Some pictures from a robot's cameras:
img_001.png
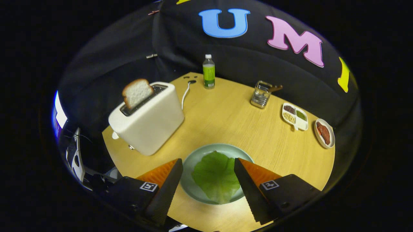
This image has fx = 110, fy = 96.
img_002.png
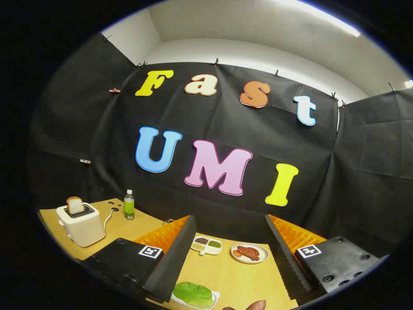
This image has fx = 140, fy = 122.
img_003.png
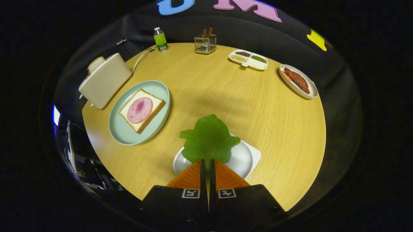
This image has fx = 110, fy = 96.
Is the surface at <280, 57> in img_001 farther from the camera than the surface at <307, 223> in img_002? No
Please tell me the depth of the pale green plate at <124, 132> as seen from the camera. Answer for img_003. 21.4 cm
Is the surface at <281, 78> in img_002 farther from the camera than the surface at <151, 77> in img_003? Yes
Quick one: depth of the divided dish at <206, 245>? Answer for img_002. 55.8 cm
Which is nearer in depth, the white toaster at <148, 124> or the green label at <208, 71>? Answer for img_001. The white toaster
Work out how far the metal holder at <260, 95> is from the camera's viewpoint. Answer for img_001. 43.0 cm
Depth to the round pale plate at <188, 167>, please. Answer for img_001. 25.2 cm
